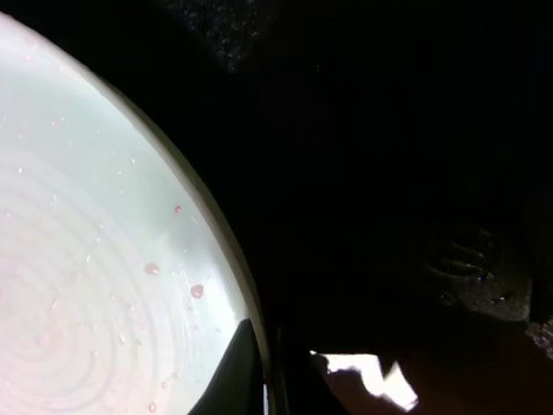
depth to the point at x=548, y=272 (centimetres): 8
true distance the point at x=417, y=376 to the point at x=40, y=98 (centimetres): 12
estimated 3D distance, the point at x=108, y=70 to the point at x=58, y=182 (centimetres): 3
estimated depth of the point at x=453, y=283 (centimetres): 9
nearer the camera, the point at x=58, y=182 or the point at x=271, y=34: point at x=271, y=34
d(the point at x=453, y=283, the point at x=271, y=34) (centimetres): 7
